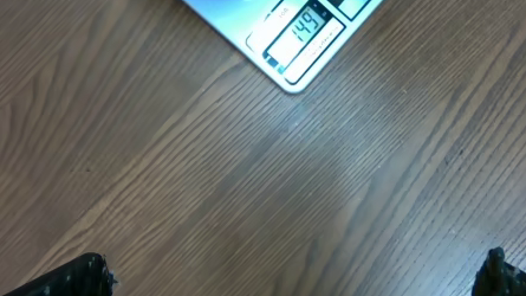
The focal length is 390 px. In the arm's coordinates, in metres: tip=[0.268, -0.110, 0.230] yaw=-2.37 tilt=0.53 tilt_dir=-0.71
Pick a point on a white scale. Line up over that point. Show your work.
White scale: at (319, 26)
Going straight down, the gripper lands at: (309, 197)
Gap right in the image ≈ 0.008 m
Gap up in the image ≈ 0.144 m
Image right, in the arm's axes = (cos(yaw), sin(yaw)) = (cos(-2.37), sin(-2.37)) = (-0.717, -0.697)
Image up, in the arm's axes = (-sin(yaw), cos(yaw)) = (0.697, -0.717)
Move = gap right × image right + gap up × image up = 0.008 × (-0.717, -0.697) + 0.144 × (0.697, -0.717) = (0.095, -0.109) m
New position = tip + move = (0.268, -0.110) + (0.095, -0.109) = (0.363, -0.219) m
Distance to move = √(0.095² + (-0.109)²) = 0.145 m
Lined up already (within 0.02 m)? 0.145 ≥ 0.02, so no
